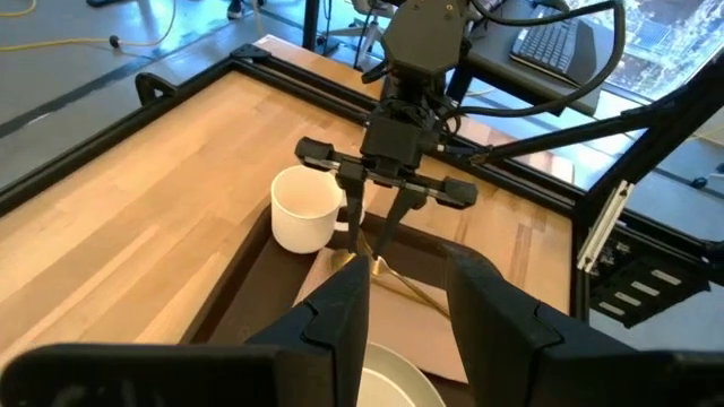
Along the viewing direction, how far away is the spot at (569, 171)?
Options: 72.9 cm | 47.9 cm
72.9 cm

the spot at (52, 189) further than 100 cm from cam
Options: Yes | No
No

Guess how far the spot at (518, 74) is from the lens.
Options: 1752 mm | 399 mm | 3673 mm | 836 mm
836 mm

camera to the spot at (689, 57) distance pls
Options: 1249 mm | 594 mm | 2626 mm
2626 mm

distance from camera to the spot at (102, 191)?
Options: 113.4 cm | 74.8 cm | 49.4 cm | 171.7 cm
49.4 cm

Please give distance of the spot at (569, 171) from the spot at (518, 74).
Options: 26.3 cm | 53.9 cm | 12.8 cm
26.3 cm

